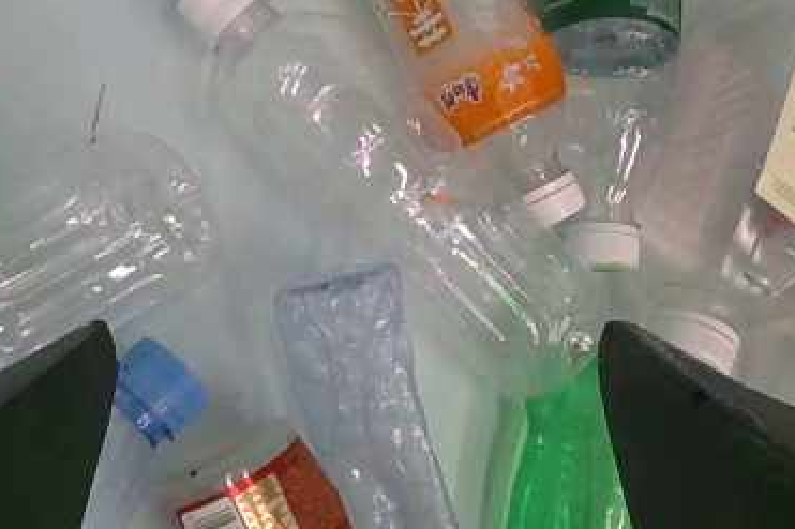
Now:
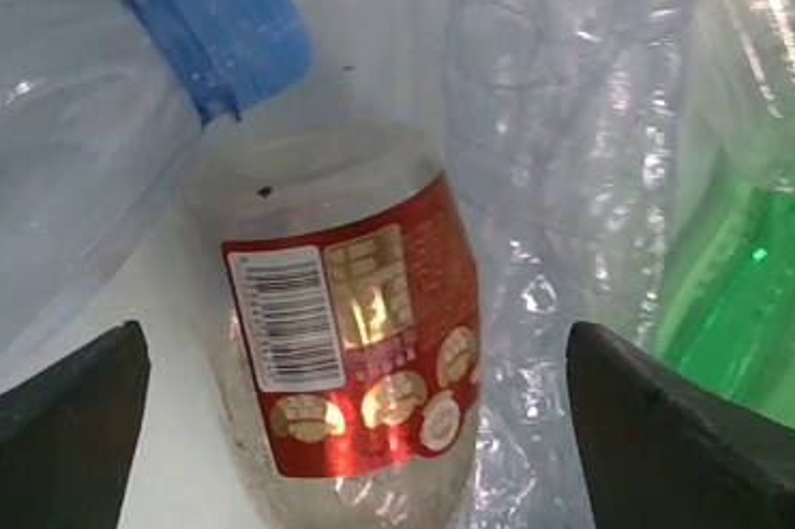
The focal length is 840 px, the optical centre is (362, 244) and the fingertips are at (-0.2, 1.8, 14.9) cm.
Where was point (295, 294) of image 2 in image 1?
out of view
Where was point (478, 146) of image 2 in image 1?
[319, 419]
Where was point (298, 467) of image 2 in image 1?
out of view
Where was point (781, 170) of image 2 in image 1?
[528, 382]
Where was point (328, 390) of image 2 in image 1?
out of view
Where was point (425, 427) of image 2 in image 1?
out of view
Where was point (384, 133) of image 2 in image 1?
[260, 425]
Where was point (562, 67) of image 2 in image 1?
[343, 363]
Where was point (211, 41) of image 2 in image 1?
[148, 400]
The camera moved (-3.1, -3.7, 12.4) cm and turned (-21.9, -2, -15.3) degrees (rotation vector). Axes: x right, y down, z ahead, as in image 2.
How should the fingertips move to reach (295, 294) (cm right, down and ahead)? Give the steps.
Match in image 1: out of view, so can't triangulate
Depth ≈ 15.7 cm
Right of the camera = (x − centre x) × depth / focal length = (295 − 362) × 15.7 / 840 = -1.3 cm
Down from the camera = (y − centre y) × depth / focal length = (294 − 244) × 15.7 / 840 = 0.9 cm
From the fingertips = (right, down, depth) − fingertips = (-1.3, 0.9, 15.7) − (-0.2, 1.8, 14.9) = (-1.1, -0.9, 0.8) cm
Between the fingers? maybe
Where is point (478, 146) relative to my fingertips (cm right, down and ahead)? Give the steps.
Match in image 1: (319, 419)
Lens distortion: small
Without the rotation = (319, 419) rotated by (21.9, 2, 15.3) degrees = (347, 84)
Shift in x = 347 − 478 = -131 px
Pixels from centre = 347 − 362 = -15 px
Depth = (focal length × move right − pixels from centre × move ahead) / shift = (840 × (-3.1) − (-15) × 12.4) / (-131) = (-2604 − (-186)) / (-131) = -2418 / (-131) = 18.5 cm
Right of the camera = (x − centre x) × depth / focal length = (478 − 362) × 18.5 / 840 = 2.6 cm
Down from the camera = (y − centre y) × depth / focal length = (146 − 244) × 18.5 / 840 = -2.2 cm
From the fingertips = (right, down, depth) − fingertips = (2.6, -2.2, 18.5) − (-0.2, 1.8, 14.9) = (2.8, -4.0, 3.6) cm
Between the fingers? no
